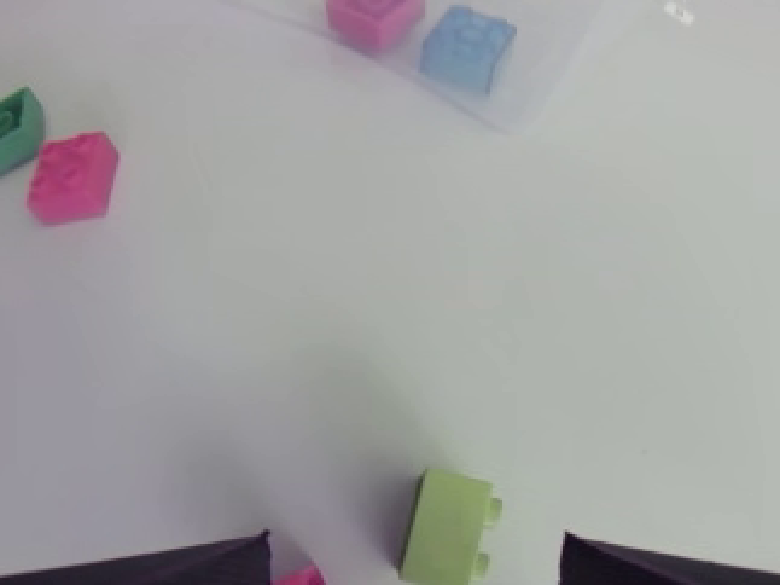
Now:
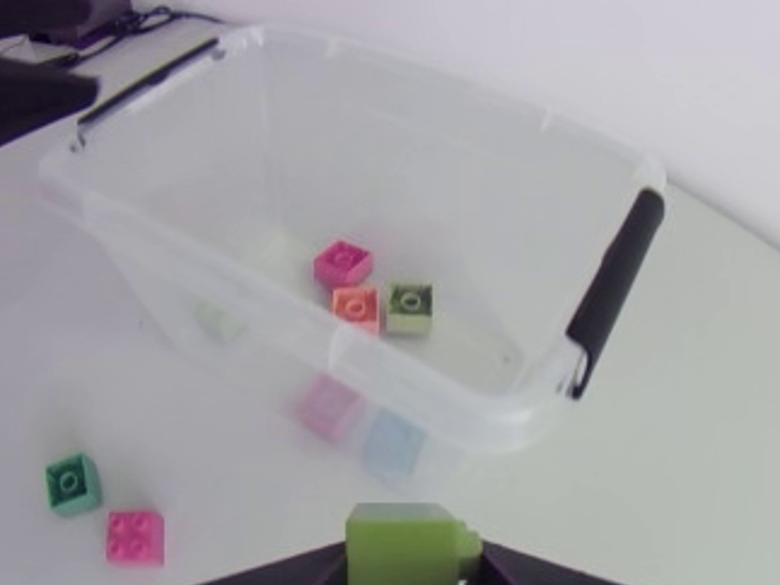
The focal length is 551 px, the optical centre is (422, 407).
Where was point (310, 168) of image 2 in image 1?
out of view
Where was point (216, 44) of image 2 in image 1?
out of view
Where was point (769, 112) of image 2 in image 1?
out of view
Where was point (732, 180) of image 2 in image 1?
out of view
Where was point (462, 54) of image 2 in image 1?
out of view
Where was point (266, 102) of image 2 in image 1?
out of view
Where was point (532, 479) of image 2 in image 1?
[648, 139]
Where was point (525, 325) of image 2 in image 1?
out of view
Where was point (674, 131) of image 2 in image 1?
out of view
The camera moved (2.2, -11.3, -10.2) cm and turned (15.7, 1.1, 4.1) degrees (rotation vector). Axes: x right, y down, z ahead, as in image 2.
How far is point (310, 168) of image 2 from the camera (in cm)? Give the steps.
Same point in image 1: out of view, so can't triangulate
Depth by eye: about 35.9 cm
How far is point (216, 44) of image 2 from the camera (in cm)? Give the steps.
Same point in image 1: out of view, so can't triangulate
Depth by eye: about 26.9 cm
